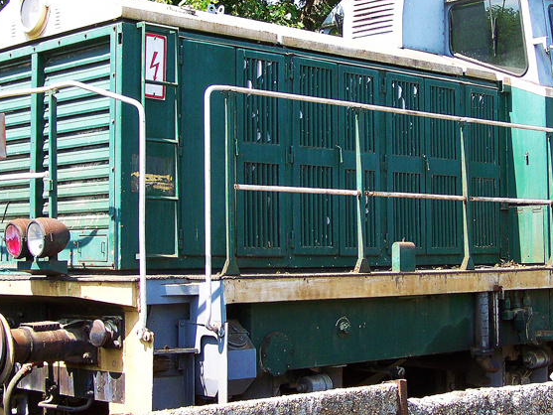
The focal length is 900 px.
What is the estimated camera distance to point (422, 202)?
7.02 m

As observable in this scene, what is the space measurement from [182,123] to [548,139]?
128 inches

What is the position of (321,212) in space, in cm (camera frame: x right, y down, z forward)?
(32, 4, 639)

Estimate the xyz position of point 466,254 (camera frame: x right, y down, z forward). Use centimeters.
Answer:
(140, 35, 656)

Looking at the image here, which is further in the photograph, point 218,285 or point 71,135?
point 71,135

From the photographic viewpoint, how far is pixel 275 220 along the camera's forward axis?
6.09m

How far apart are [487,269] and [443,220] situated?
25.9 inches

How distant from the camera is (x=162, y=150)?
5.62 meters

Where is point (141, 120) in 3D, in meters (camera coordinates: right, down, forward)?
(-0.75, -0.48, 5.03)

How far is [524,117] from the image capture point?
24.6 ft

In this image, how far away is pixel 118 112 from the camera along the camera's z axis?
18.0 ft

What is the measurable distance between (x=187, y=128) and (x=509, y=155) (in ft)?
10.3

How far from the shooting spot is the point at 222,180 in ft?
19.1

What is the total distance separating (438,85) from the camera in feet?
23.6

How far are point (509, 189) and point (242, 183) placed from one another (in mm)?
2747

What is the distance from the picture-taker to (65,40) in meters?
5.92

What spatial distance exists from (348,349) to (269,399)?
6.30 ft

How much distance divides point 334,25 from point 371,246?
3.14 metres

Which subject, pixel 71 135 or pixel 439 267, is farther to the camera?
pixel 439 267

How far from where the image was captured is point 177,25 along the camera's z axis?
5.74 metres

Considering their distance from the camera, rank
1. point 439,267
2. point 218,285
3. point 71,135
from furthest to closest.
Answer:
point 439,267 → point 71,135 → point 218,285

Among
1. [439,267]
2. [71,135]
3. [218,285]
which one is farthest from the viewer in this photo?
[439,267]

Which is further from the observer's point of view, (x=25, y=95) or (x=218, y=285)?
(x=25, y=95)
